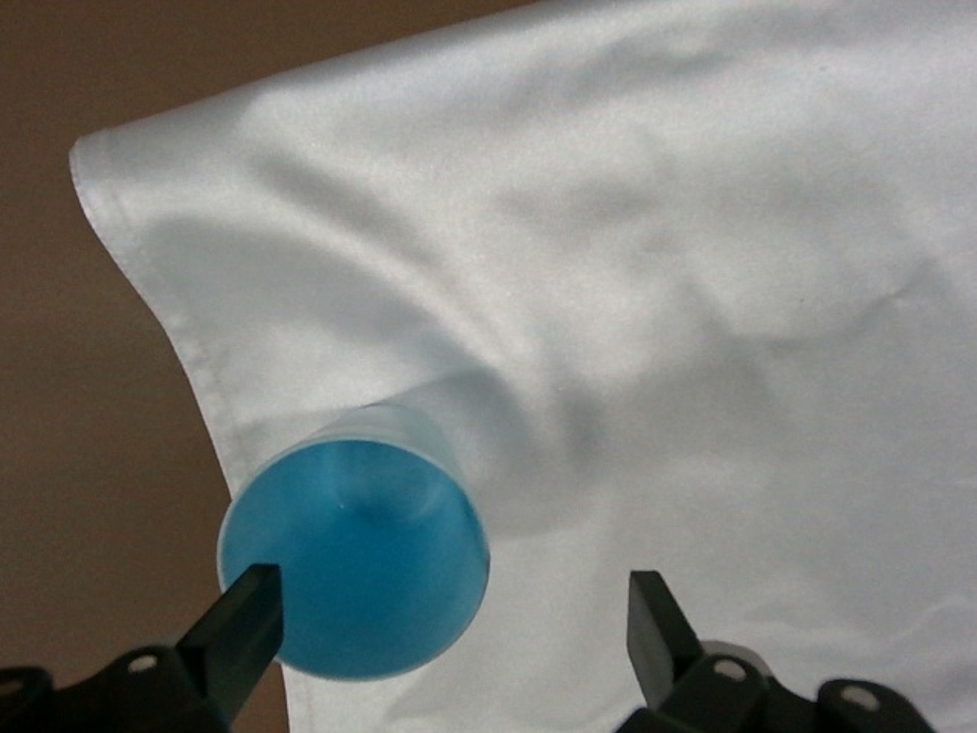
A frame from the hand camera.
Sideways adjustment for the translucent blue cup?
a. 4.2 cm to the left b. 4.2 cm to the right
a.
How far ahead of the fingertips, in the direction they point, is the translucent blue cup?
a. 22.0 cm b. 11.8 cm c. 41.0 cm d. 6.3 cm
d.
